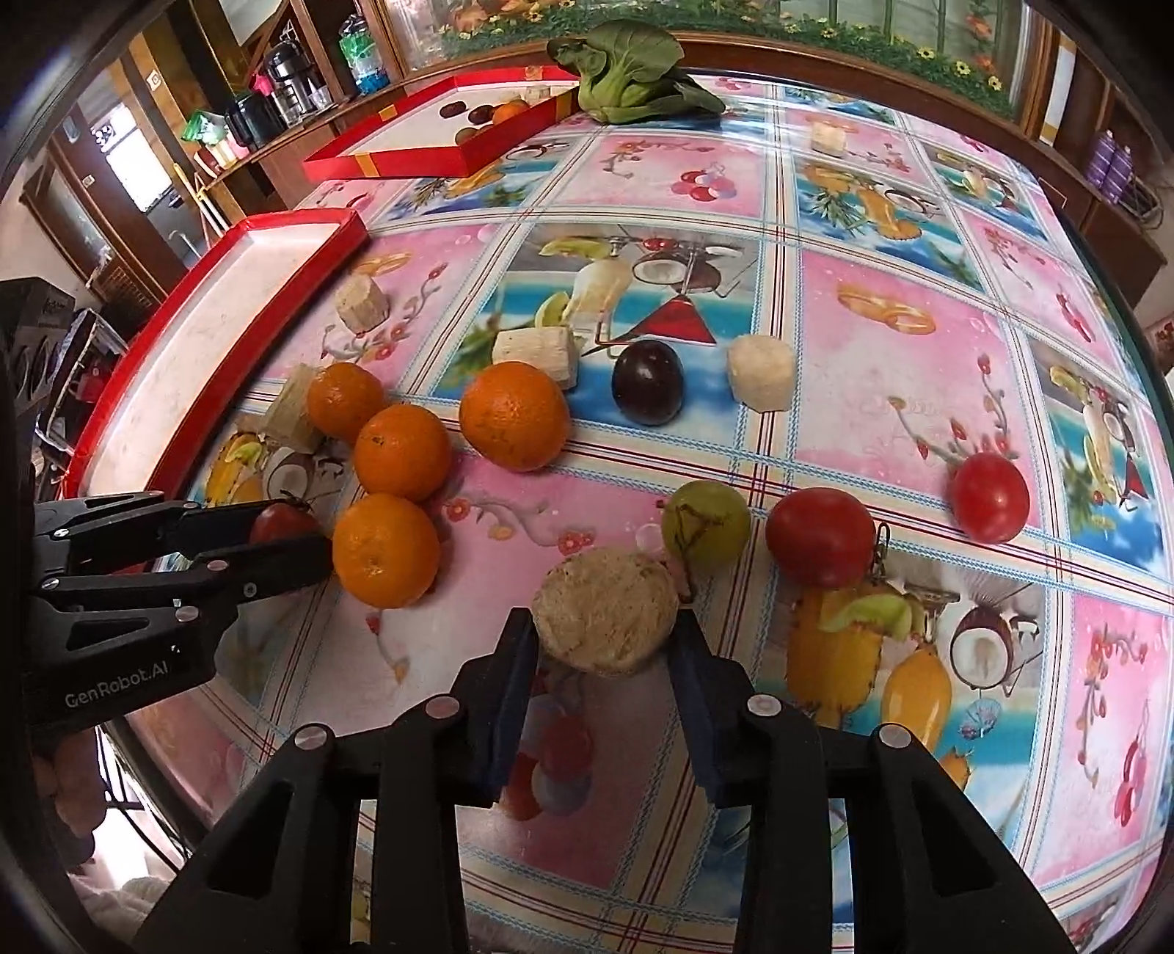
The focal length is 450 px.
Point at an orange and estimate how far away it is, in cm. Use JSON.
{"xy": [515, 419], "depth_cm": 13.1}
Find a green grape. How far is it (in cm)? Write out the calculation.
Location: (706, 514)
Edge pixels: (704, 480), (708, 569)
Size in the image = √((708 − 704)² + (569 − 480)²) = 89 px
True size ≈ 2.5 cm
Depth = focal length × true size / size in the image = 450 × 2.5 / 89 = 12.6 cm
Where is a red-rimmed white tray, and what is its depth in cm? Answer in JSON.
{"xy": [271, 256], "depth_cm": 26.2}
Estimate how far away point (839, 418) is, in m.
0.151
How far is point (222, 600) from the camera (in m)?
0.092
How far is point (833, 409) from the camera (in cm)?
15.2
